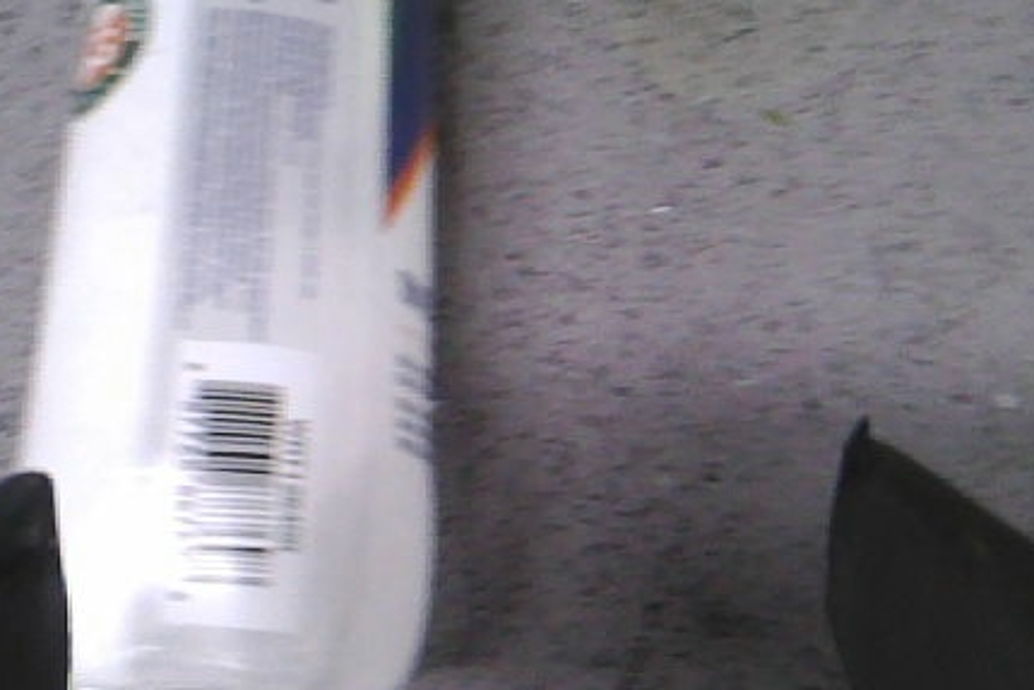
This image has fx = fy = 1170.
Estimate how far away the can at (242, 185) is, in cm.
21.0
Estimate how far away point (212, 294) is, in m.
0.187
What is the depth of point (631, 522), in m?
0.236
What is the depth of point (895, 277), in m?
0.251
